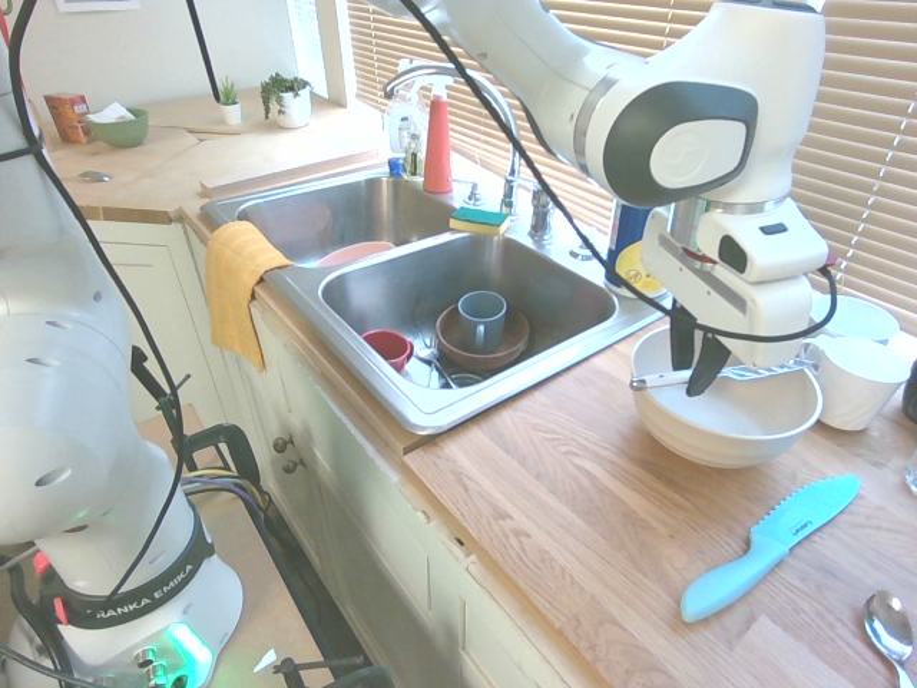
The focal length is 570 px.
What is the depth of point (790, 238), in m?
0.417
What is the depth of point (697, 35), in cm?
37.6
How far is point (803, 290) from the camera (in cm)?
42.1
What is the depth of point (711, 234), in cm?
44.4
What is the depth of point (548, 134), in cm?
46.6
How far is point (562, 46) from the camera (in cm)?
44.0
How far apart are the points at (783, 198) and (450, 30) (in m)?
0.277
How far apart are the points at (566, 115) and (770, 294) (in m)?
0.202
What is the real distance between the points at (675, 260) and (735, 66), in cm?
19.8
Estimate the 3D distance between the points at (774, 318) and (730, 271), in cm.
5.0
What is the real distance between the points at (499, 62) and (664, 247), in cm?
24.2
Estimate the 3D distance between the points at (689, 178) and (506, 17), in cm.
17.5
